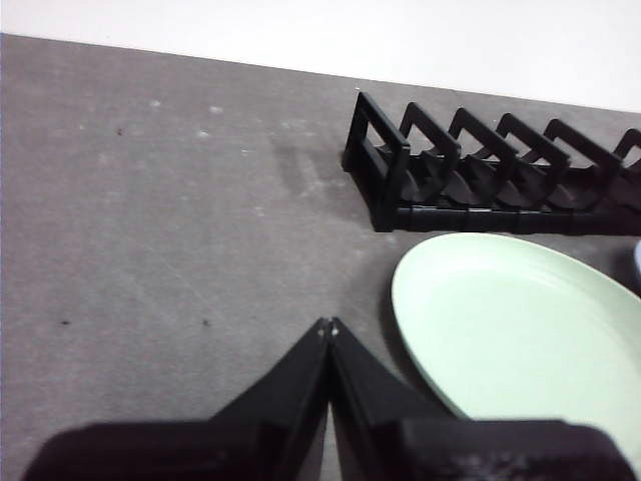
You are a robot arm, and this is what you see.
Input: After spinning the image half a turn, is the black plate rack at (497, 187) on the right-hand side?
Output: no
Input: If one sentence says the black plate rack at (497, 187) is not left of centre and another says the black plate rack at (497, 187) is not right of centre, which sentence is wrong, the first or the second?
Output: the second
Input: Should a centred tool travel towards or away from the left side of the frame to grab the pale green plate at (517, 331)?
Output: away from
